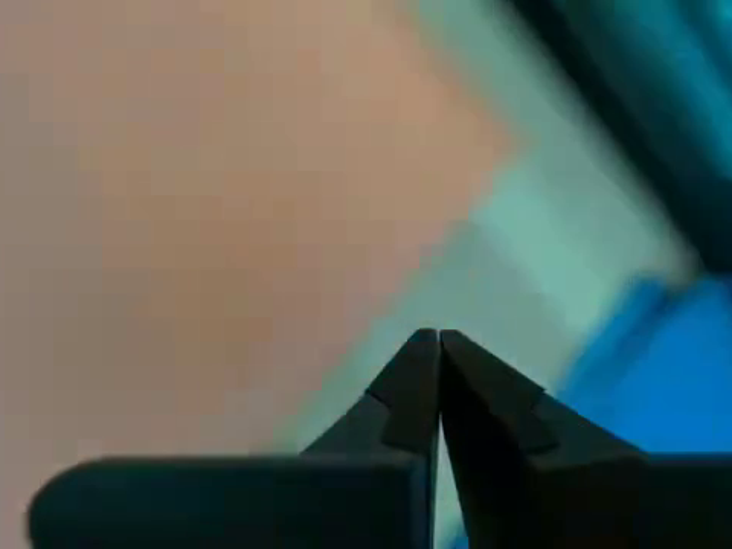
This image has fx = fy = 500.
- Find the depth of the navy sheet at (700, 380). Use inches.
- 7.1 inches
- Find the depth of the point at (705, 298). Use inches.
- 7.1 inches
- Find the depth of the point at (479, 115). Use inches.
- 6.1 inches
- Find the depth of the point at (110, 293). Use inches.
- 4.9 inches
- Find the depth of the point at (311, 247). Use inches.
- 5.5 inches
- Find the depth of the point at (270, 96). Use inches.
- 5.4 inches
